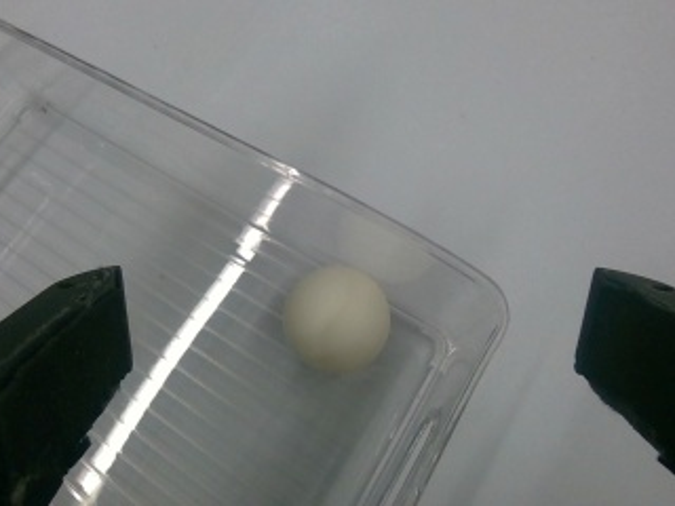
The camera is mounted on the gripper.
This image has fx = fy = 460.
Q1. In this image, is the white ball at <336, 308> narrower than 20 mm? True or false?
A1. false

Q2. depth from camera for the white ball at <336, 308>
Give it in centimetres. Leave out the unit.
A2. 17.7

